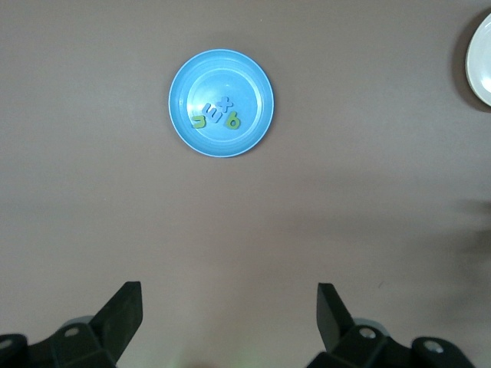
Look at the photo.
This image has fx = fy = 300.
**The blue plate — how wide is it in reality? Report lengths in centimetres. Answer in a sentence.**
The blue plate is roughly 19.9 centimeters across.

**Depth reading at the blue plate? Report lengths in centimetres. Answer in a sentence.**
The picture puts the blue plate at a depth of 57.6 centimeters.

